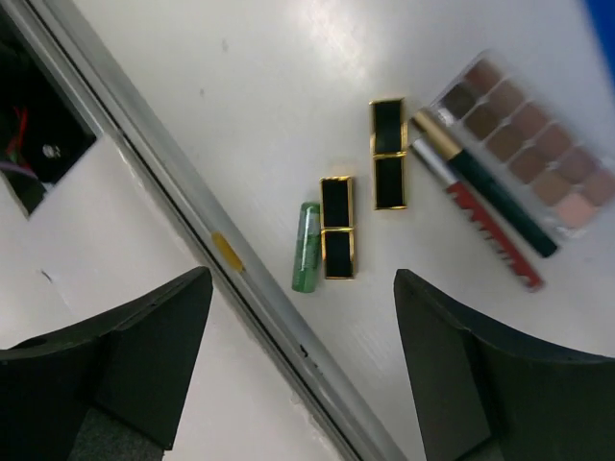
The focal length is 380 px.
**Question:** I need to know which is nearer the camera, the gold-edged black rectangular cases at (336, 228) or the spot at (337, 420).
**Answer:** the gold-edged black rectangular cases at (336, 228)

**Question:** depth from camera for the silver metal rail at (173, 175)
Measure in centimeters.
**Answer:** about 32.1 cm

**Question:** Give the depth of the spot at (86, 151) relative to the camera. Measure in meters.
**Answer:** about 0.332 m

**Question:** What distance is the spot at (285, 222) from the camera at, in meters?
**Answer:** about 0.302 m

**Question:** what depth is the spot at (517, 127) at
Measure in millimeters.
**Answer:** about 248 mm

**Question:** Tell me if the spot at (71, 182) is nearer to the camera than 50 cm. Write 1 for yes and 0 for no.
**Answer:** 1

